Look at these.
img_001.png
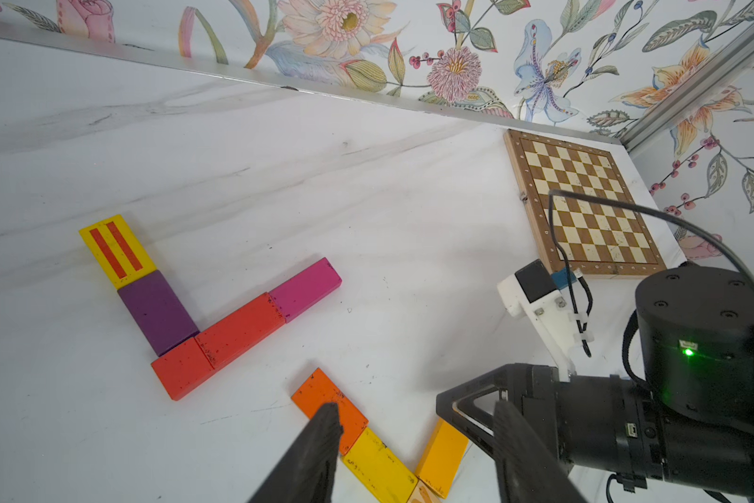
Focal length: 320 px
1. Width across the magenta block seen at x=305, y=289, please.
0.030 m.
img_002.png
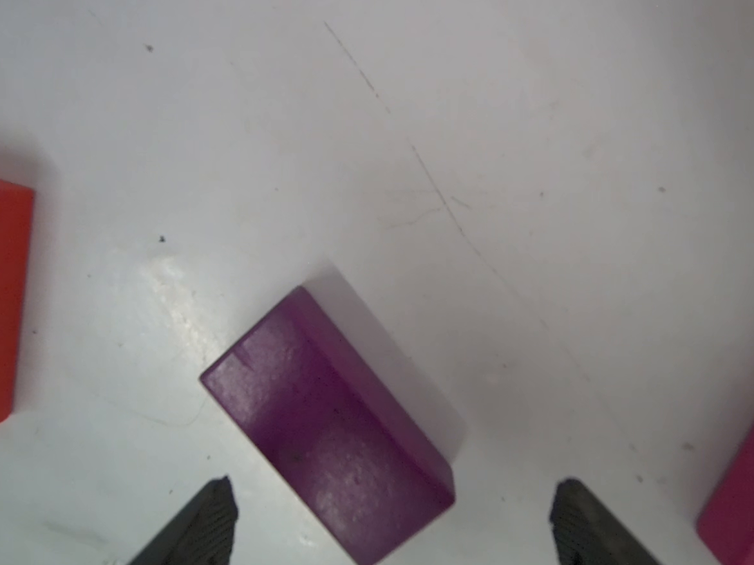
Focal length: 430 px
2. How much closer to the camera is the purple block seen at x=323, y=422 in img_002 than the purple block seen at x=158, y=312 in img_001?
0.145 m.
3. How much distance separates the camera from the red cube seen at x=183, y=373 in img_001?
0.231 m.
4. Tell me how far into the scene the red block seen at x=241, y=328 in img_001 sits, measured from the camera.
0.257 m.
